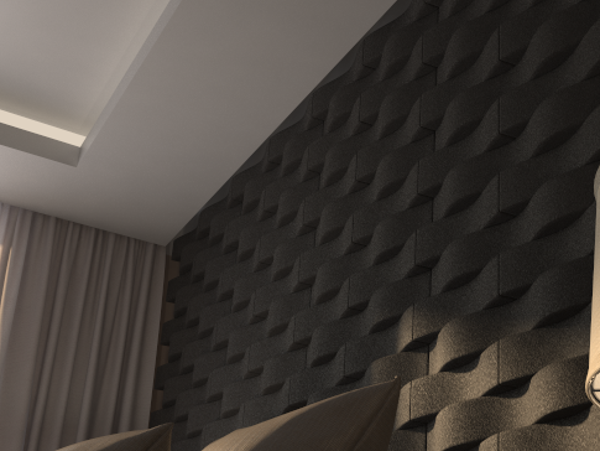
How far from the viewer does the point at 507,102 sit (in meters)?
2.50

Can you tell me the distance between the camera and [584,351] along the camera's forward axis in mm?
2050

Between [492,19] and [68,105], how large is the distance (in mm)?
2212

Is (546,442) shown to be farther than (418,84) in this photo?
No

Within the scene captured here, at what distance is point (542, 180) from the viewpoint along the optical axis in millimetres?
2326

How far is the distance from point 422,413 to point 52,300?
2.76 metres

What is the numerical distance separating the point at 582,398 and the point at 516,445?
0.75 feet

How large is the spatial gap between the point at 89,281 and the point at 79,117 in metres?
0.87

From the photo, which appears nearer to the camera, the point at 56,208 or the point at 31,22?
the point at 31,22

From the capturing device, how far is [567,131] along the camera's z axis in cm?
225

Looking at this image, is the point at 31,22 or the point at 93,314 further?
the point at 93,314

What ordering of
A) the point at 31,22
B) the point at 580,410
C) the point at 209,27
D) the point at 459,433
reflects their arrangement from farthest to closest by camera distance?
1. the point at 31,22
2. the point at 209,27
3. the point at 459,433
4. the point at 580,410

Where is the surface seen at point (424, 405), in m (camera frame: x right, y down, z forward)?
(0.29, 0.43, 2.57)

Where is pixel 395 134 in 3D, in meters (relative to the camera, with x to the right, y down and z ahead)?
(0.28, -0.26, 3.16)

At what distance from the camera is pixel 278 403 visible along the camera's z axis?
356 cm

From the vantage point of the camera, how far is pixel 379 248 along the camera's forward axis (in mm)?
2987

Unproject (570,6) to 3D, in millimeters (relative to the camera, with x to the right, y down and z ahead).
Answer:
(593, -483, 2337)

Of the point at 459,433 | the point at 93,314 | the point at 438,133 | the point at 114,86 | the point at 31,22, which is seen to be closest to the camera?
the point at 459,433

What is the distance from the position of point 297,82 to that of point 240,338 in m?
0.94

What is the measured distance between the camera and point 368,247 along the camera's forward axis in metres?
3.18

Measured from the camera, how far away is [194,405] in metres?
4.39

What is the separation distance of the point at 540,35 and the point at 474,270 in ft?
1.84

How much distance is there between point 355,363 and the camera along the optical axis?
3.00 meters
